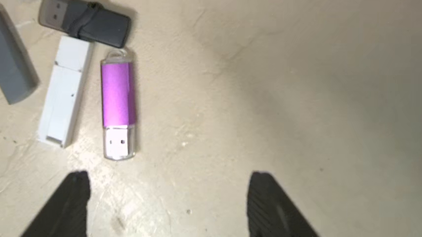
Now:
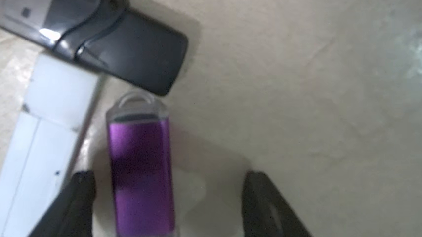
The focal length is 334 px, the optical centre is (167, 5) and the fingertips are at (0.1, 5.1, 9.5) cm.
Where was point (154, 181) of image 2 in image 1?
[119, 93]
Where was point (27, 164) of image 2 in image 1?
[58, 91]
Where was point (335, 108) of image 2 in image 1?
[211, 46]
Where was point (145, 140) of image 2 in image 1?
[114, 71]
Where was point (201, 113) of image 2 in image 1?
[144, 58]
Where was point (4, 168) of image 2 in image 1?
[47, 95]
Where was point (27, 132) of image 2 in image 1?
[57, 75]
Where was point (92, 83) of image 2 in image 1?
[87, 46]
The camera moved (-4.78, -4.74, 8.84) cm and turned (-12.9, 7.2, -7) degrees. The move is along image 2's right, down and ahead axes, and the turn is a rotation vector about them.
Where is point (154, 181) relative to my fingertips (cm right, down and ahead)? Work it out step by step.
Match in image 1: (119, 93)
Lens distortion: small
With the camera's turn undone = (119, 93) rotated by (12.9, -7.2, 7) degrees = (71, 8)
Shift in y = 8 - 181 = -173 px
Pixels from centre = 8 - 5 = 3 px
Depth = (focal length * move down - pixels from centre * move ahead) / shift = (334 * (-4.74) - 3 * 8.84) / (-173) = (-1583.16 - 26.52) / (-173) = -1609.68 / (-173) = 9.3 cm
Right of the camera: about -0.4 cm
Down from the camera: about 4.6 cm
From the fingertips = (right, down, depth) - fingertips = (-0.4, 4.6, 9.3) - (0.1, 5.1, 9.5) = (-0.5, -0.5, -0.2) cm
If I closed now, would that point be between the fingertips? yes
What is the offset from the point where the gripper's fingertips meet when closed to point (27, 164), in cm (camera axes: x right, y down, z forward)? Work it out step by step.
Match in image 1: (58, 91)
Lens distortion: small
With the camera's turn undone = (58, 91) rotated by (12.9, -7.2, 7) degrees = (8, 0)
Shift in y = 0 - 164 = -164 px
Pixels from centre = 0 - 5 = -5 px
Depth = (focal length * move down - pixels from centre * move ahead) / shift = (334 * (-4.74) - (-5) * 8.84) / (-164) = (-1583.16 - (-44.2)) / (-164) = -1538.96 / (-164) = 9.4 cm
Right of the camera: about -3.9 cm
Down from the camera: about 4.2 cm
From the fingertips = (right, down, depth) - fingertips = (-3.9, 4.2, 9.4) - (0.1, 5.1, 9.5) = (-4.0, -0.9, -0.1) cm
If I closed now, would that point be between the fingertips? maybe
